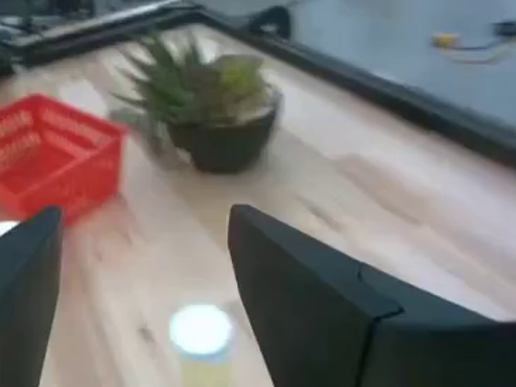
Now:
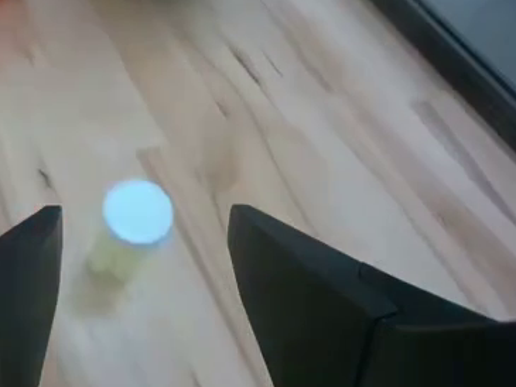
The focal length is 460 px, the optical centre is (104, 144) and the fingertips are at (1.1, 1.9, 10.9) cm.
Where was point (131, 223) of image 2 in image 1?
[193, 337]
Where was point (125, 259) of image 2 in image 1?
[198, 375]
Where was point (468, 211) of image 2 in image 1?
out of view
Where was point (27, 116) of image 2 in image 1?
[129, 287]
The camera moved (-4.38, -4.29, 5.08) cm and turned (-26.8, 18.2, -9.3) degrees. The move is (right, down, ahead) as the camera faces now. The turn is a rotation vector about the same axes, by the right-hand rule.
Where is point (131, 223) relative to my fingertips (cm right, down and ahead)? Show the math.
In image 1: (193, 337)
Lens distortion: small
With the camera's turn undone = (193, 337) rotated by (26.8, -18.2, 9.3) degrees = (29, 110)
Shift in y = 110 - 223 = -113 px
Pixels from centre = 110 - 144 = -34 px
Depth = (focal length * move down - pixels from centre * move ahead) / shift = (460 * (-4.29) - (-34) * 5.08) / (-113) = (-1973.4 - (-172.72)) / (-113) = -1800.68 / (-113) = 15.9 cm
Right of the camera = (x - centre x) * depth / focal length = (131 - 104) * 15.9 / 460 = 0.9 cm
Down from the camera = (y - centre y) * depth / focal length = (223 - 144) * 15.9 / 460 = 2.7 cm
From the fingertips = (right, down, depth) - fingertips = (0.9, 2.7, 15.9) - (1.1, 1.9, 10.9) = (-0.2, 0.8, 5.0) cm
Between the fingers? no
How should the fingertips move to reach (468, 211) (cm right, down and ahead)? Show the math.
In image 1: out of view, so can't triangulate
Depth: about 27.5 cm
Right of the camera: about 22.1 cm
Down from the camera: about 4.1 cm
From the fingertips = (right, down, depth) - fingertips = (22.1, 4.1, 27.5) - (1.1, 1.9, 10.9) = (21.0, 2.2, 16.6) cm
Between the fingers? no
